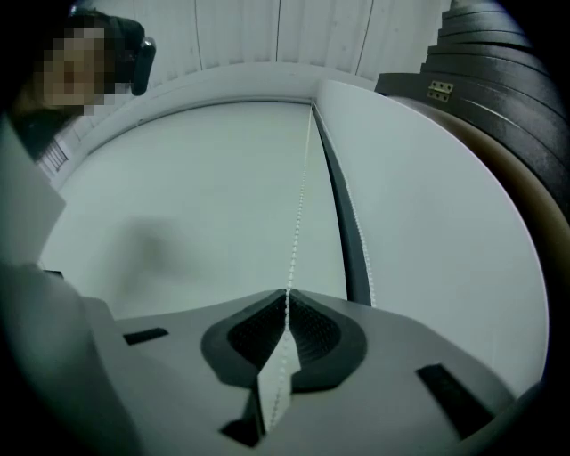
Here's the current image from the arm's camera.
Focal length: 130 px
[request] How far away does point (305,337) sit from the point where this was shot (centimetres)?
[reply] 8.1 centimetres
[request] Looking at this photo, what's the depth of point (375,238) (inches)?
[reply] 8.8 inches
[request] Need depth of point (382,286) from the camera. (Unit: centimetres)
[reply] 18.6 centimetres
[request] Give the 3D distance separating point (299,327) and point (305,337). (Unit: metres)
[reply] 0.009 metres
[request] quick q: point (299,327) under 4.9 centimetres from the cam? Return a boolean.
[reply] false
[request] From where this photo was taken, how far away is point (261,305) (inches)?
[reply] 3.1 inches
